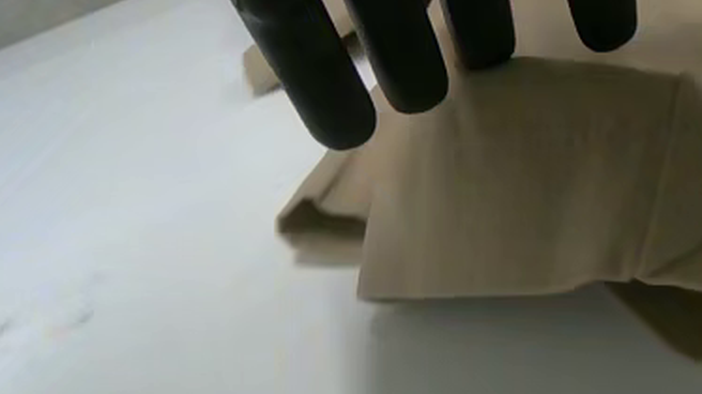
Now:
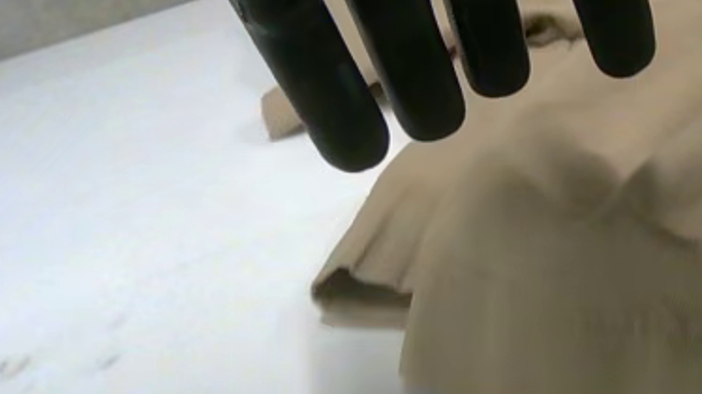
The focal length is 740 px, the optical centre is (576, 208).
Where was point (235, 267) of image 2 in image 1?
[213, 218]
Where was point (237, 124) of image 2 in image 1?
[224, 83]
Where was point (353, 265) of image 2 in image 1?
[319, 196]
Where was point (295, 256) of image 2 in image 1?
[272, 203]
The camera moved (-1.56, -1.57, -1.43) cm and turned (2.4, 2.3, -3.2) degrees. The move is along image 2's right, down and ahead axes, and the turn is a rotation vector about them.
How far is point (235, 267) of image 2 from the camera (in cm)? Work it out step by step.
In image 1: (213, 218)
Lens distortion: small
With the camera's turn undone = (213, 218) rotated by (-2.4, -2.3, 3.2) degrees = (174, 228)
Shift in x = 174 - 235 = -61 px
Pixels from centre = 174 - 576 = -402 px
Depth = (focal length * move right - pixels from centre * move ahead) / shift = (740 * (-1.56) - (-402) * (-1.43)) / (-61) = (-1154.4 - 574.86) / (-61) = -1729.26 / (-61) = 28.3 cm
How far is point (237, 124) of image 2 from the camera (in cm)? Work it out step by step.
In image 1: (224, 83)
Lens distortion: small
With the camera's turn undone = (224, 83) rotated by (-2.4, -2.3, 3.2) degrees = (196, 92)
Shift in x = 196 - 237 = -41 px
Pixels from centre = 196 - 576 = -380 px
Depth = (focal length * move right - pixels from centre * move ahead) / shift = (740 * (-1.56) - (-380) * (-1.43)) / (-41) = (-1154.4 - 543.4) / (-41) = -1697.8 / (-41) = 41.4 cm
